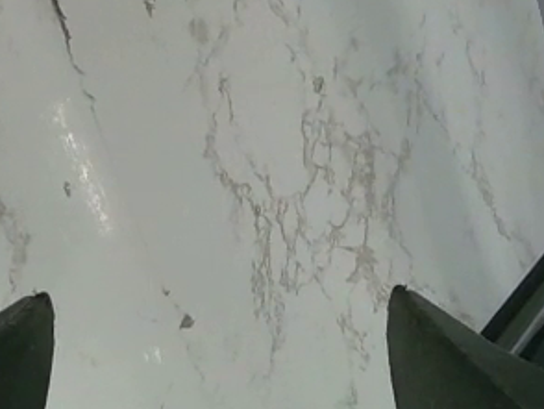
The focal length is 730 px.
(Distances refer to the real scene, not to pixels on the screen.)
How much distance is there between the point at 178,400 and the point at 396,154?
0.779ft

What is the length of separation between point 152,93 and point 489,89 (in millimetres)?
352

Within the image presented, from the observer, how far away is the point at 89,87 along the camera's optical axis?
31.9 centimetres

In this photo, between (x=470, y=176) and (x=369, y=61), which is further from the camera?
(x=470, y=176)

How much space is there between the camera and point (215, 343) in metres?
0.363

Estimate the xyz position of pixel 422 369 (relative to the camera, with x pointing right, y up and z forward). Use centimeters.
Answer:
(2.5, -2.8, 12.3)

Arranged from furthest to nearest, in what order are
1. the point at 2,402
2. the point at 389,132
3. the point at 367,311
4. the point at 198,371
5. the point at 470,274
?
1. the point at 470,274
2. the point at 389,132
3. the point at 367,311
4. the point at 198,371
5. the point at 2,402

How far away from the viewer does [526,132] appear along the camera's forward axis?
0.655m

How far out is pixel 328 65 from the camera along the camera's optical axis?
0.449m

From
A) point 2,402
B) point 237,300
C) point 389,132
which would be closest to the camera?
point 2,402

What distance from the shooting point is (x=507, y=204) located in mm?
616

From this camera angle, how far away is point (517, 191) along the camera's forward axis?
630mm

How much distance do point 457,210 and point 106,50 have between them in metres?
0.320

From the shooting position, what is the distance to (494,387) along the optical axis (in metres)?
0.095

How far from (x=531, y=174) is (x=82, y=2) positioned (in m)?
0.463

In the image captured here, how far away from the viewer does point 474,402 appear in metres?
0.098

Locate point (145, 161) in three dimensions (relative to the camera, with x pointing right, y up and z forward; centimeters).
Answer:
(-6.0, 2.0, 33.9)

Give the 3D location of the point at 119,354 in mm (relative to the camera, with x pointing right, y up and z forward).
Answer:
(-68, -67, 320)

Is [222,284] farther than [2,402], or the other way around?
[222,284]

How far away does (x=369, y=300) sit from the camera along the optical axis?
0.462 m

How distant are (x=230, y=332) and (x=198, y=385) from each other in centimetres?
3.3

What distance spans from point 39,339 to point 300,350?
287 millimetres
